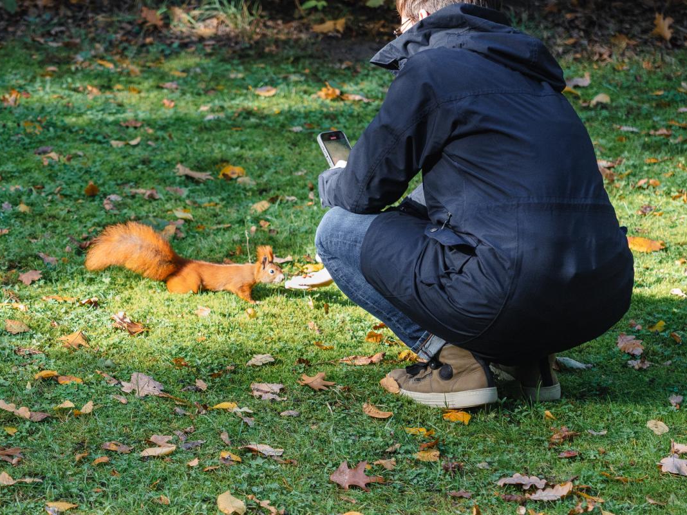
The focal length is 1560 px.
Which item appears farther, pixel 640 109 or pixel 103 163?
pixel 640 109

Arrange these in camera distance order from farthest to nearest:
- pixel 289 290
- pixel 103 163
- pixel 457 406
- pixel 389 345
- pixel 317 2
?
1. pixel 317 2
2. pixel 103 163
3. pixel 289 290
4. pixel 389 345
5. pixel 457 406

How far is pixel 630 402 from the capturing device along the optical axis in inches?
233

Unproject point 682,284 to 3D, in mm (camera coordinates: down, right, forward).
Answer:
(139, 1761, 8079)

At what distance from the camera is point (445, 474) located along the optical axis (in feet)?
16.3

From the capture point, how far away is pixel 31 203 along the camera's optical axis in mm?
9781

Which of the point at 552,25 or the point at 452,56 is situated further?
the point at 552,25

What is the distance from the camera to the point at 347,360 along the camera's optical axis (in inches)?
265

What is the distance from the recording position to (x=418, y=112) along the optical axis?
4804mm

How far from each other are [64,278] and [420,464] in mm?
3481

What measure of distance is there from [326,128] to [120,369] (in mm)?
6975

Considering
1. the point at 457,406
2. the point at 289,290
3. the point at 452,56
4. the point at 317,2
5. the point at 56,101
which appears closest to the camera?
the point at 452,56

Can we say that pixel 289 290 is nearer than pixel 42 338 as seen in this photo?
No

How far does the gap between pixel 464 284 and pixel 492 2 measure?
1.06 m

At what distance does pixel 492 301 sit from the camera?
480cm

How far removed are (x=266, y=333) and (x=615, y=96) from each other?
7.91 meters

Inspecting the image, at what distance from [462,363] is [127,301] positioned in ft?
8.65

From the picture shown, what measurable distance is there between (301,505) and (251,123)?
8769 mm

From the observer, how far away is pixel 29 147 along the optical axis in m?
11.5

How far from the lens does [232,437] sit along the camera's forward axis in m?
5.33

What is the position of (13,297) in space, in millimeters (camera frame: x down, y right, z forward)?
(191, -1588, 7498)

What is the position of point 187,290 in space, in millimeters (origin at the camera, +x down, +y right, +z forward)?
(168, -810, 8050)

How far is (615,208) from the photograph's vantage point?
1018 centimetres
